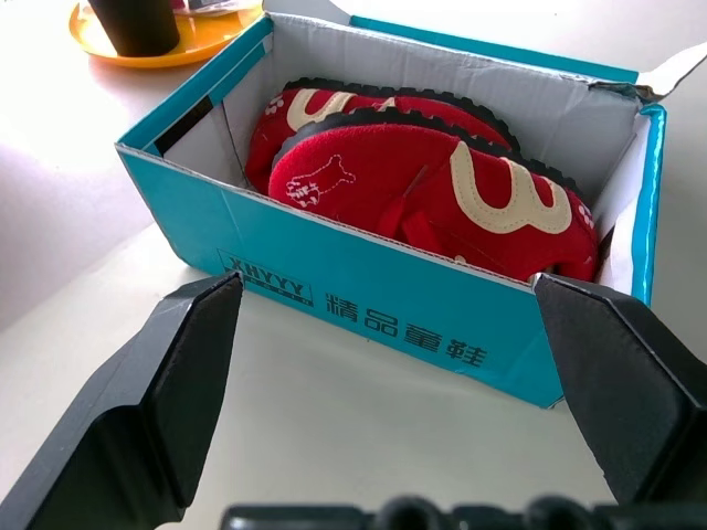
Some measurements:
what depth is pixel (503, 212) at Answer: Looks like 0.195 m.
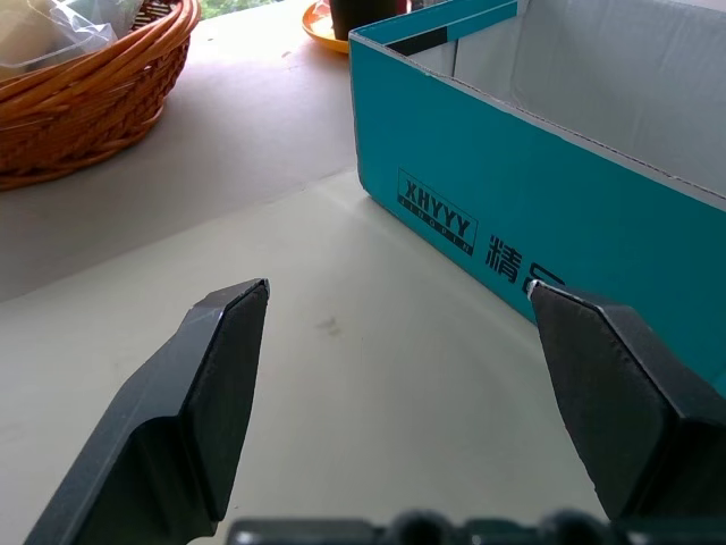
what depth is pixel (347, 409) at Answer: Looks like 0.186 m.
